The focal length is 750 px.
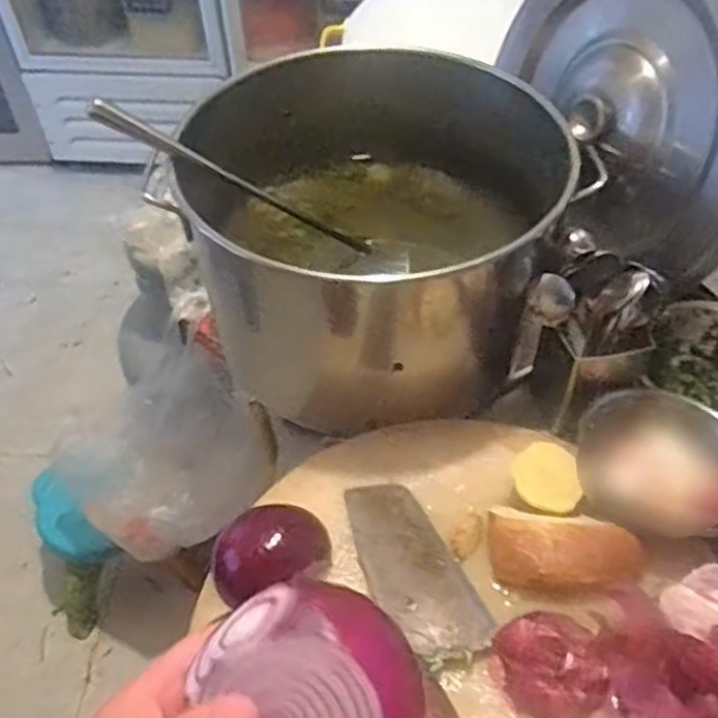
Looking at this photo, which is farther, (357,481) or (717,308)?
(717,308)

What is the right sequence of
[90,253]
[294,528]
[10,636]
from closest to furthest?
[294,528] < [10,636] < [90,253]

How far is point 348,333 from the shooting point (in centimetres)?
64.9

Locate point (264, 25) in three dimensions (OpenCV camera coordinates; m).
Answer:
(-0.249, -0.878, 1.972)

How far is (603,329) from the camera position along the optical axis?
649 mm

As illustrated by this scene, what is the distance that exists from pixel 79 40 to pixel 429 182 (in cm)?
177.7

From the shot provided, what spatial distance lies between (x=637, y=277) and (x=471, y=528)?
24.2 cm

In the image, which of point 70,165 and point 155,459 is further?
point 70,165

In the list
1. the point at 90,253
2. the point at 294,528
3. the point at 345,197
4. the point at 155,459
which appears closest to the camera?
the point at 294,528

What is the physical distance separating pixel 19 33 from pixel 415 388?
80.31 inches

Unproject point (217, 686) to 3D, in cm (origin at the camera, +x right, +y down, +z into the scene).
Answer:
(-5.4, 12.6, 28.8)

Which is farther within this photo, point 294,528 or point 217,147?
point 217,147

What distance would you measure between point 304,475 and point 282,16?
1.675 m

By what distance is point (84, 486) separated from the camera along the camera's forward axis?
1140 mm

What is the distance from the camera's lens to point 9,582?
1455mm

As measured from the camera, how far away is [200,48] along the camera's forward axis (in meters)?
2.078

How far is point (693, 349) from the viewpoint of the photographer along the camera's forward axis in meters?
0.736

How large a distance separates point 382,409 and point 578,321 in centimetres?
19.0

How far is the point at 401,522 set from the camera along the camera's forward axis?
0.595m

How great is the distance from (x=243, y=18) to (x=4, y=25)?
2.373 ft

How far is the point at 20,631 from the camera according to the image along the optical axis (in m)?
1.394

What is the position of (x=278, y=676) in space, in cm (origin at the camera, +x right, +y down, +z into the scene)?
(-3.0, 11.9, 28.2)

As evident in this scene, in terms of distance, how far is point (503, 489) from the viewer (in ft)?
2.034
